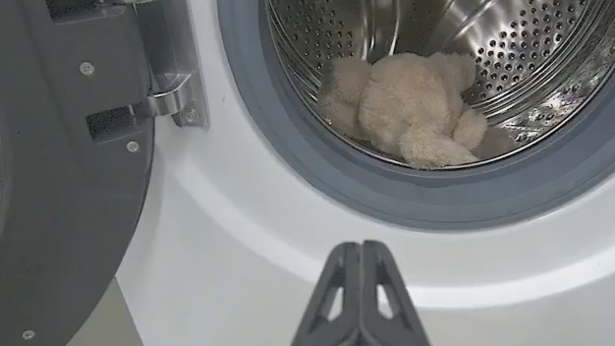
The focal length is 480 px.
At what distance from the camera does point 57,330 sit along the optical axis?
38.0cm

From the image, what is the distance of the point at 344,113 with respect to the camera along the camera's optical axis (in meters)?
0.584

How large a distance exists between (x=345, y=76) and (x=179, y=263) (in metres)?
0.284

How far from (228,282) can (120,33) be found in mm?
246

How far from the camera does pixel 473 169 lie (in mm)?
482

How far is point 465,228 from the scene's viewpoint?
430 mm

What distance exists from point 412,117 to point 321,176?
0.143 metres

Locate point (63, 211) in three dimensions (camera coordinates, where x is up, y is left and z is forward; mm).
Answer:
(-28, 165, 352)

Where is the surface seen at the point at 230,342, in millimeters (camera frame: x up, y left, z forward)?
(-188, 87, 531)

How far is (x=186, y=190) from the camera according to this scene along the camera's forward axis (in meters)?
0.437

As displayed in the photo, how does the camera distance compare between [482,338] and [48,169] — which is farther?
[482,338]

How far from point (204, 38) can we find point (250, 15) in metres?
0.042

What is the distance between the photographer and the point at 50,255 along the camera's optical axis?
1.167 ft

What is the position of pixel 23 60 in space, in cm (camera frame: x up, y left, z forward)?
(6.2, 16.1, 31.2)

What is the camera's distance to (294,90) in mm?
443

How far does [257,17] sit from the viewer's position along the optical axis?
0.376 metres

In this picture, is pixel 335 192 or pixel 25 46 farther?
pixel 335 192

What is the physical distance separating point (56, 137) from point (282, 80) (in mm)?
174

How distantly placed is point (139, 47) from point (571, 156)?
0.346 metres

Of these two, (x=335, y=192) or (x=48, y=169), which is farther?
(x=335, y=192)

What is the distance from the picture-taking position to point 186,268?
0.484 m
